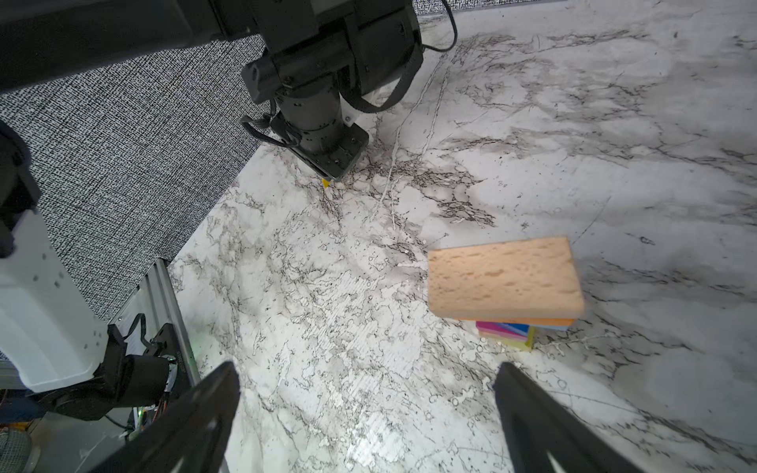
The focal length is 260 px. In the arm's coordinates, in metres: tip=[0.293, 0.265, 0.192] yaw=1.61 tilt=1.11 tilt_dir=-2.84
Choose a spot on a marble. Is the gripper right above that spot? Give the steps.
Marble: pixel (577, 127)
Where the gripper would land: (462, 396)
Error right in the picture ≈ 0.165 m
Error up in the picture ≈ 0.224 m
Picture right, in the arm's axes = (cos(yaw), sin(yaw)) = (cos(1.61), sin(1.61)) = (-0.039, 0.999)
Picture up, in the arm's axes = (-sin(yaw), cos(yaw)) = (-0.999, -0.039)
Move = error right · picture right + error up · picture up = 0.165 · (-0.039, 0.999) + 0.224 · (-0.999, -0.039) = (-0.230, 0.156) m
Goal = tip + move = (0.293, 0.265) + (-0.230, 0.156) = (0.063, 0.421) m
Distance to move = √((-0.230)² + 0.156²) = 0.278 m
Lined up (within 0.02 m)? 0.278 ≥ 0.02, so no
